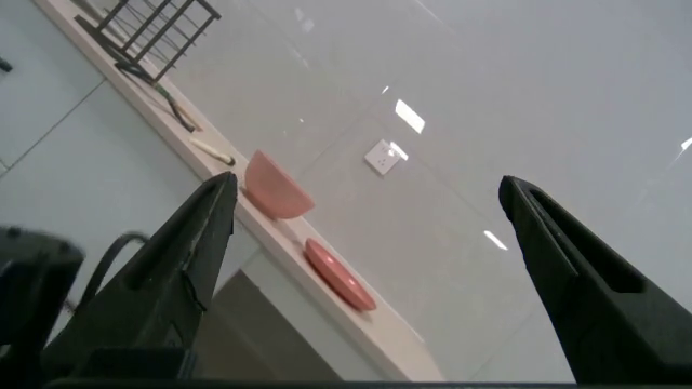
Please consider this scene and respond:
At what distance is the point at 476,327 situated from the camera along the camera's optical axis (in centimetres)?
99.7

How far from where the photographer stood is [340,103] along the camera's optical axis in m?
1.136

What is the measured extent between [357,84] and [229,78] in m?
0.436

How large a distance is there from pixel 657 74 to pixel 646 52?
7.5 cm

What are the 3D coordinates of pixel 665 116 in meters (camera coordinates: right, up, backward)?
(0.942, 0.230, -1.021)

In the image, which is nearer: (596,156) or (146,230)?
(146,230)

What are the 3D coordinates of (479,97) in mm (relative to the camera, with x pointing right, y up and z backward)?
(419, 299, -1087)

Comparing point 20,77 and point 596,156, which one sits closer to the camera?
point 20,77

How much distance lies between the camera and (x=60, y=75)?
1.915 ft

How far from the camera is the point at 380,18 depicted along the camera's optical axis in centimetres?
115.9

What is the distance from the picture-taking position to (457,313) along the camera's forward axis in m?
1.008

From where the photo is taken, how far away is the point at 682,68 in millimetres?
1034

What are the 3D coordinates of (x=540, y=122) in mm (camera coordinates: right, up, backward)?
(591, 217, -1057)

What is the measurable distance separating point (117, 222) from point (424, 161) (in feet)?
2.680

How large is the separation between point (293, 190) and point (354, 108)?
24.89 inches

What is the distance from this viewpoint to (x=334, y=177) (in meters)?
1.103

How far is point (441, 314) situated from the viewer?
3.322ft

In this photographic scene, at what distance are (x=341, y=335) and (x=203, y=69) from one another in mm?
1074

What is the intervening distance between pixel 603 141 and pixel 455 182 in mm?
449

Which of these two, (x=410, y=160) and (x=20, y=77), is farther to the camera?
(x=410, y=160)

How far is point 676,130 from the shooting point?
39.92 inches
